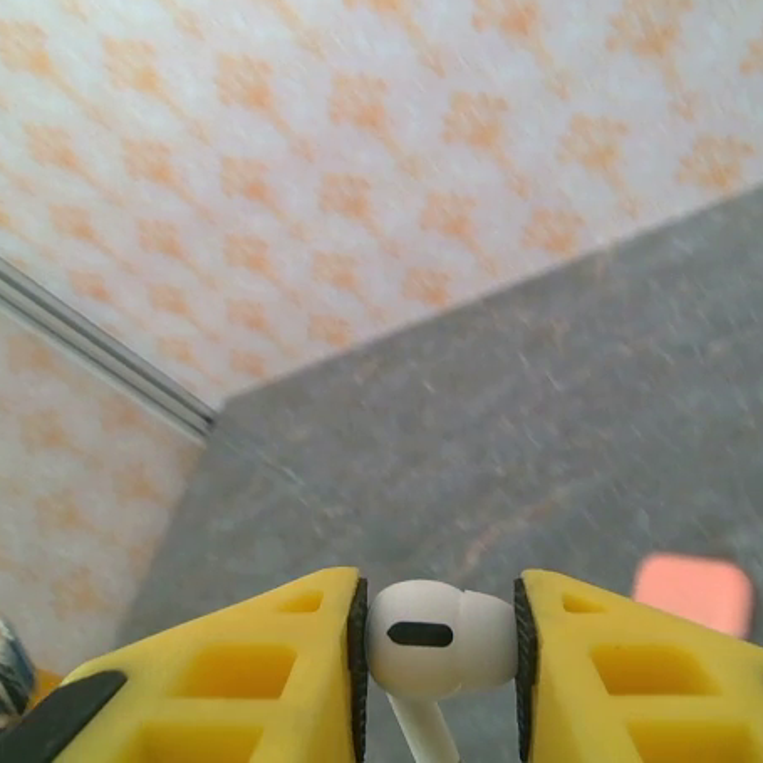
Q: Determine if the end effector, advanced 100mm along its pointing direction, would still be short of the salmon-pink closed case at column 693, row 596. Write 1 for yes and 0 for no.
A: 1
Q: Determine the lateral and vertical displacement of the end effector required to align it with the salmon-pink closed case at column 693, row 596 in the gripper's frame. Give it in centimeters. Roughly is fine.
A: 13cm to the right / 18cm down
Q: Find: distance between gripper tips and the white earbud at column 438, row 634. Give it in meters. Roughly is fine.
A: 0.01m
